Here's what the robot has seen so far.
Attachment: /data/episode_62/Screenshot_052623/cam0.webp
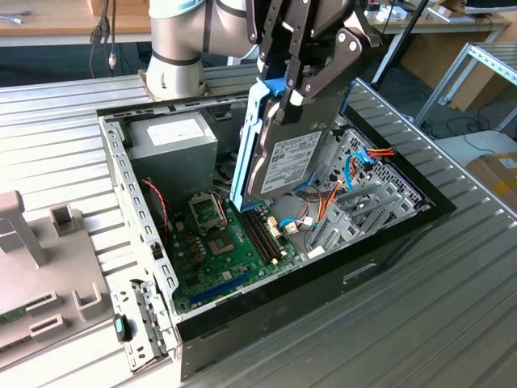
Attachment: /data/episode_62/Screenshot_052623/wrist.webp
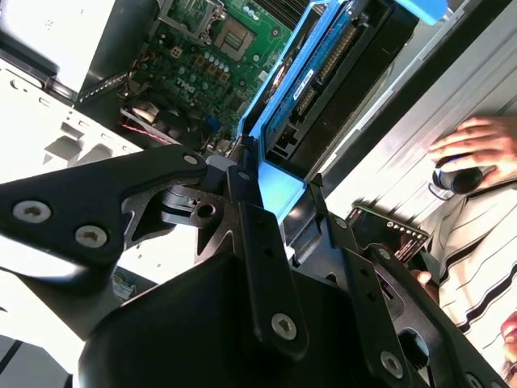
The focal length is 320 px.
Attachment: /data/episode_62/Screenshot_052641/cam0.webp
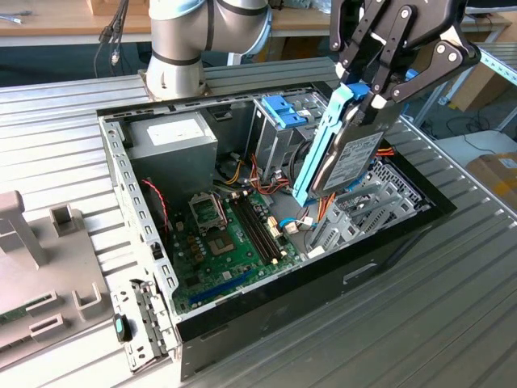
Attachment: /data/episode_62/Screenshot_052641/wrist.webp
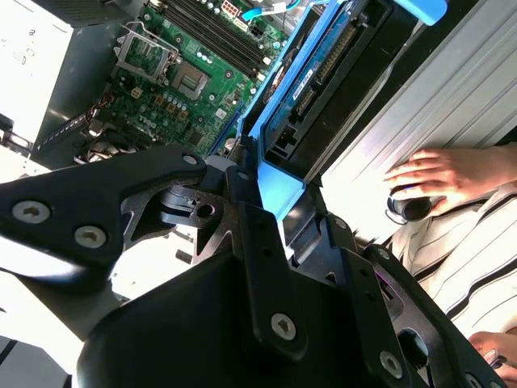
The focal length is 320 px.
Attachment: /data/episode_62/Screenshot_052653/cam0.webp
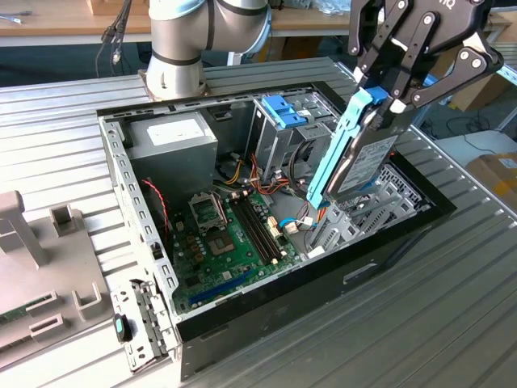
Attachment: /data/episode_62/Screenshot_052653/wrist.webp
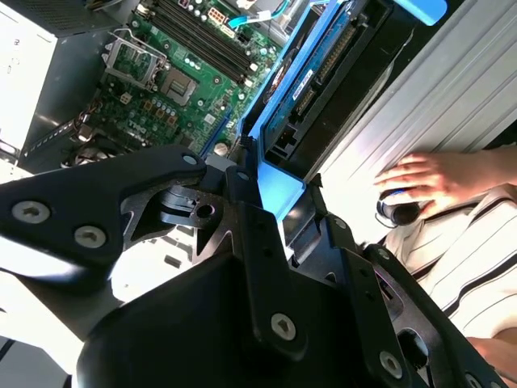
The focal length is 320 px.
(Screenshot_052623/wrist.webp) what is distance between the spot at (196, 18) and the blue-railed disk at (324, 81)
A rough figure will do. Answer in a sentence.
The blue-railed disk at (324, 81) lies at a distance from the spot at (196, 18) of about 316 millimeters.
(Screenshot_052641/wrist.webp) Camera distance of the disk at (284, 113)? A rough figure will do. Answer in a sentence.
The disk at (284, 113) has a depth from the camera of 150 millimeters.
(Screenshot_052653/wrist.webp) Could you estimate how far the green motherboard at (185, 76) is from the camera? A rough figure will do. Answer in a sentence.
Looking through the camera, the green motherboard at (185, 76) is about 422 millimeters away.
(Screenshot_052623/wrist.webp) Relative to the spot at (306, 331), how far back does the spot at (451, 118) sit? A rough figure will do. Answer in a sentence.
How much farther the spot at (451, 118) is than the spot at (306, 331) from the camera: 400 millimeters.
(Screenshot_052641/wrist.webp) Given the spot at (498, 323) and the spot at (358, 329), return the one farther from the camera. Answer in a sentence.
For the spot at (498, 323) versus the spot at (358, 329), the deeper object is the spot at (498, 323).
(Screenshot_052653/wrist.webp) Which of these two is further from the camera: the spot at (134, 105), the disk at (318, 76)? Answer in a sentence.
Of the pair the spot at (134, 105) and the disk at (318, 76), the one farther out is the spot at (134, 105).
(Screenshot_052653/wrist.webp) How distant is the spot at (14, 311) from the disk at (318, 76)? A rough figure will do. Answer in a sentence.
Measured in 3D, the distance from the disk at (318, 76) to the spot at (14, 311) is 124 millimeters.
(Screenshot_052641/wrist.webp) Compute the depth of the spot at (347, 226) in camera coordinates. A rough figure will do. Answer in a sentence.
The distance from the camera to the spot at (347, 226) is 126 millimeters.
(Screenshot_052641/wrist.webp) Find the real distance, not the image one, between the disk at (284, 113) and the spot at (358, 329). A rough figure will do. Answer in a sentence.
The distance from the disk at (284, 113) to the spot at (358, 329) is 103 millimeters.
